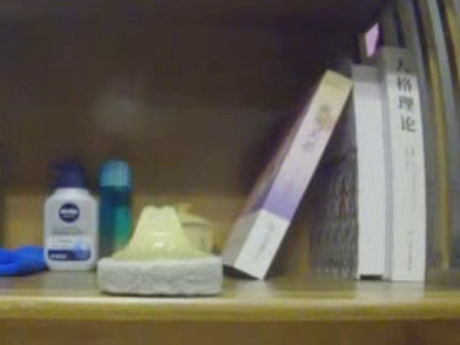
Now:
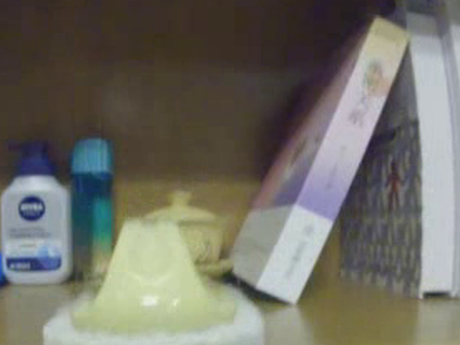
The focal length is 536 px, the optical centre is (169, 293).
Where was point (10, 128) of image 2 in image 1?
[52, 151]
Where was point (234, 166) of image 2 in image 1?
[225, 185]
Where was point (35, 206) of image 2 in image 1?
[72, 211]
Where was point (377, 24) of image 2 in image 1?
[328, 74]
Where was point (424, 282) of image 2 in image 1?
[360, 268]
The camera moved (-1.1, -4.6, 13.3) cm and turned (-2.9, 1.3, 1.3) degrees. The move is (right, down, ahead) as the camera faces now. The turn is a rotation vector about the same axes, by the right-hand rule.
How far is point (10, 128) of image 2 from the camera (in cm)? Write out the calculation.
Match in image 1: (52, 151)
Lens distortion: too large to triangulate
Depth ≈ 47.3 cm
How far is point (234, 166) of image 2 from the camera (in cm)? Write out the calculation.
Match in image 1: (225, 185)
Lens distortion: too large to triangulate
Depth ≈ 48.7 cm
